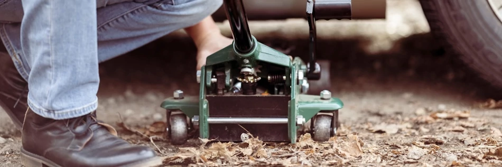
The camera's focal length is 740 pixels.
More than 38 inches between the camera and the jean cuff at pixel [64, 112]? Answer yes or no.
Yes

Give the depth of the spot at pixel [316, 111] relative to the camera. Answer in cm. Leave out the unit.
180.7

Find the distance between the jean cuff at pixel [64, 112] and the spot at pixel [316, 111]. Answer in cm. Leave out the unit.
60.2

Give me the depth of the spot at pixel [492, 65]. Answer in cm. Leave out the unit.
213.9

